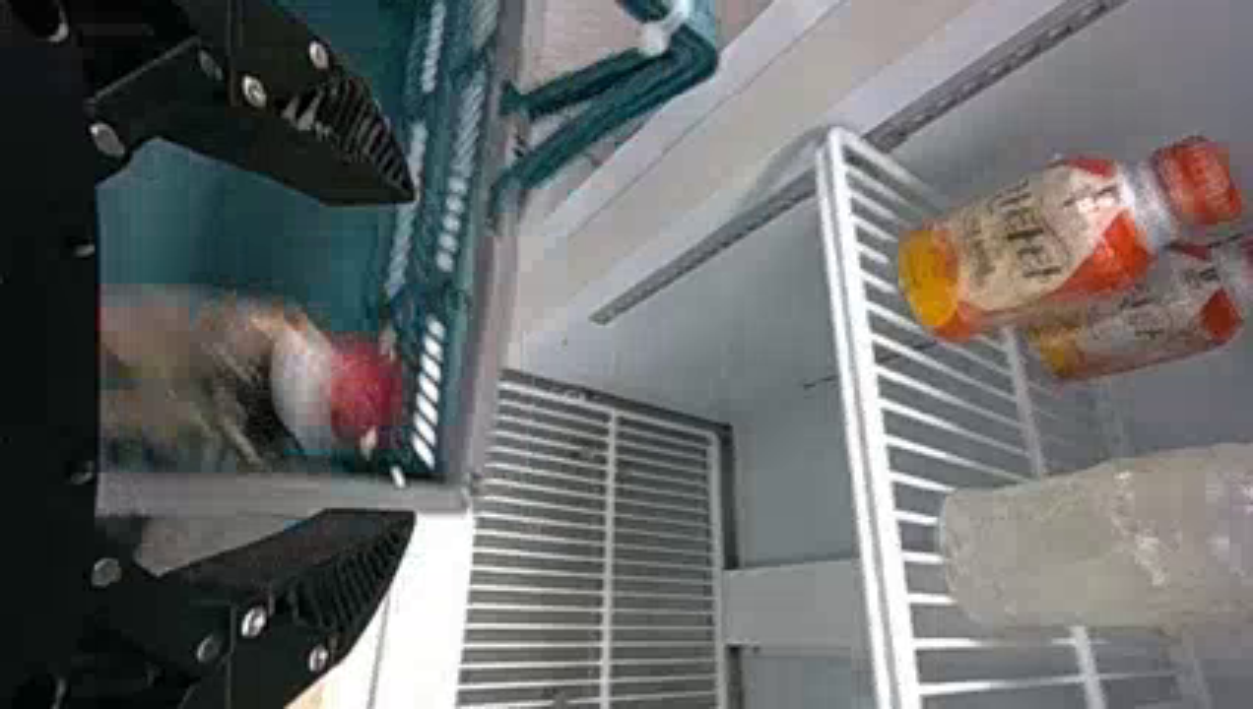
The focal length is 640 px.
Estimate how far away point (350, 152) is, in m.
0.150
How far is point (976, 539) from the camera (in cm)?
27.5
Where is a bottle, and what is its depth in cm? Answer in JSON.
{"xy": [1056, 243], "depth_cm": 27.6}
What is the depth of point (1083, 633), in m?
0.332
